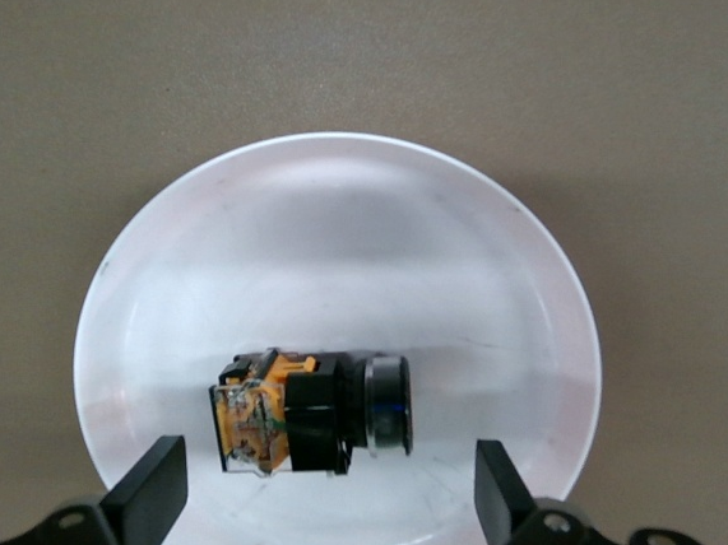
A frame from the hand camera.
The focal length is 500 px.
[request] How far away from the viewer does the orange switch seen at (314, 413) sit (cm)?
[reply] 16.0cm from the camera.
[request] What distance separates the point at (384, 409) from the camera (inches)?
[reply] Estimated at 6.4in.
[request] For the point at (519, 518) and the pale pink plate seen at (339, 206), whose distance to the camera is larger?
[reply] The pale pink plate seen at (339, 206) lies farther out.
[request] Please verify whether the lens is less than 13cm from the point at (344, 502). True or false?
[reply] False.
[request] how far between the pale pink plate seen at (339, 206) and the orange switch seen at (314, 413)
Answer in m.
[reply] Estimated: 0.070m.
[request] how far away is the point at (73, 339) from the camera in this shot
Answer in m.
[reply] I'd say 0.190m.
